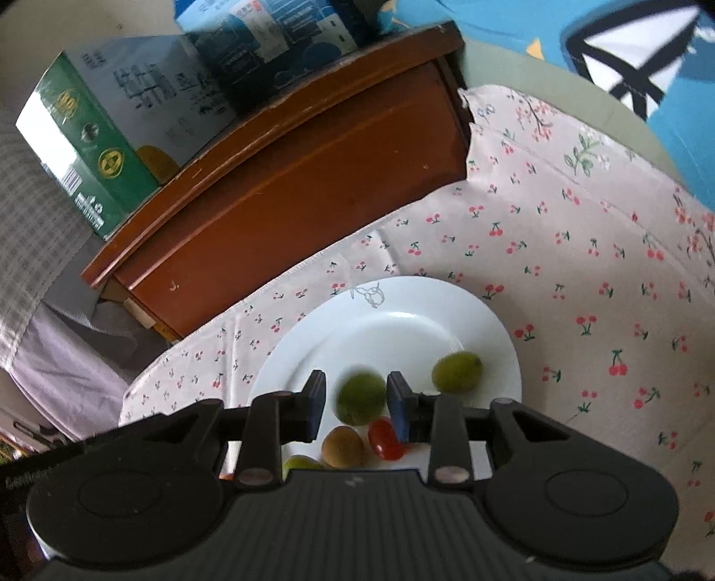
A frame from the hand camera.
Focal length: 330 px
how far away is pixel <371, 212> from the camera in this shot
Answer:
0.344 m
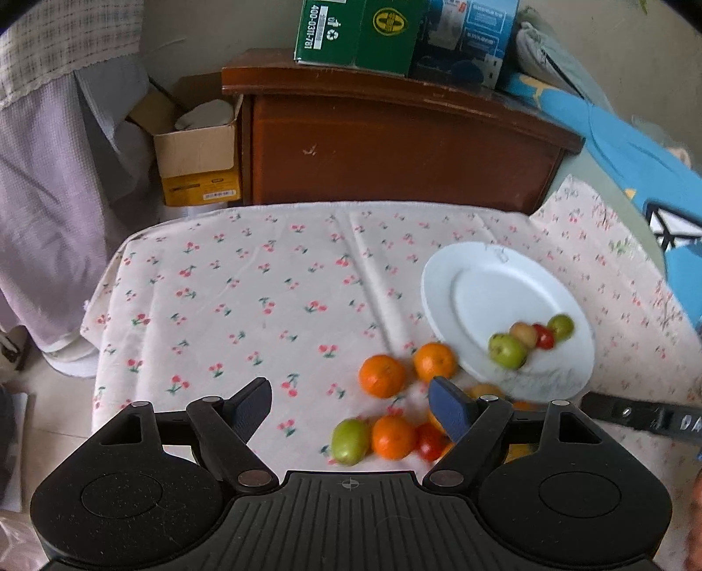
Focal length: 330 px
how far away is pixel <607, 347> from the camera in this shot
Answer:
0.299 m
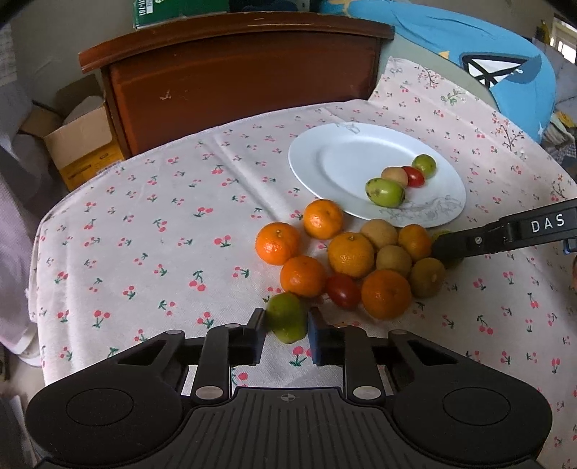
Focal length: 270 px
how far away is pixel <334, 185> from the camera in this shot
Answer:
0.252 m
